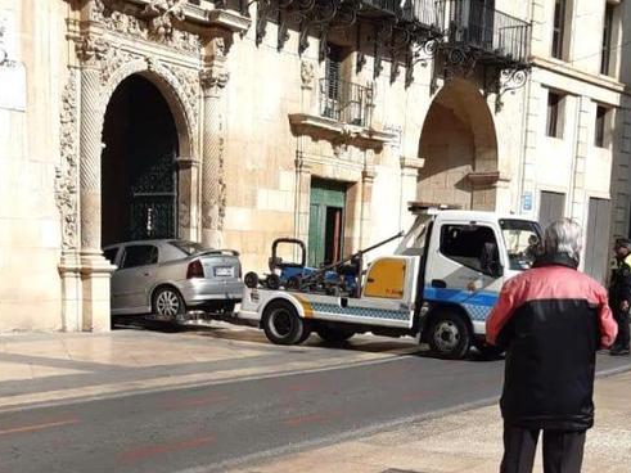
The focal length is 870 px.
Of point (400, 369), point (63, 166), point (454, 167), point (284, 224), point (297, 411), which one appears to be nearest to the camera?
point (297, 411)

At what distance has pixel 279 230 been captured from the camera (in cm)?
1945

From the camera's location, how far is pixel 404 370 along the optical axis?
11.9 m

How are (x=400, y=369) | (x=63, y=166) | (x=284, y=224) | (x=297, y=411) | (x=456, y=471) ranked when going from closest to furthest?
1. (x=456, y=471)
2. (x=297, y=411)
3. (x=400, y=369)
4. (x=63, y=166)
5. (x=284, y=224)

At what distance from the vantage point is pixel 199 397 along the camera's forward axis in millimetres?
9265

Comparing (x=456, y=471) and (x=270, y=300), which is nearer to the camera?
(x=456, y=471)

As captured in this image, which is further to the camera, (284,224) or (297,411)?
(284,224)

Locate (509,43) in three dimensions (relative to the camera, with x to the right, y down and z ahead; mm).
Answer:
(5938, -5925, 26799)

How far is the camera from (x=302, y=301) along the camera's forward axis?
14.3m

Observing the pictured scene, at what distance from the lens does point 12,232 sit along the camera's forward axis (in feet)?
44.5

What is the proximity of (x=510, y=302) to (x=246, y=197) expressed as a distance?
14229mm

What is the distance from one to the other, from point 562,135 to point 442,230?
1790 cm

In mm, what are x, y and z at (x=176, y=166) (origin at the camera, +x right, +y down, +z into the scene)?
(-2779, -1400, 17297)

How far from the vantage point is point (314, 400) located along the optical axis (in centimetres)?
931

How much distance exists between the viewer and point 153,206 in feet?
58.2

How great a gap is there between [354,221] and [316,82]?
3.83m

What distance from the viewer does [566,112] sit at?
29581 mm

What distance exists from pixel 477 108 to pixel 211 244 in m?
12.6

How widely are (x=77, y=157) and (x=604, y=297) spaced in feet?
38.2

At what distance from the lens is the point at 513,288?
4451mm

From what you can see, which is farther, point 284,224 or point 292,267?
point 284,224

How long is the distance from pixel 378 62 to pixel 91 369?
13.6 meters

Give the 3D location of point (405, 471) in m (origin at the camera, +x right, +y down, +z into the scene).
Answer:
(0.63, 1.64, 6.11)
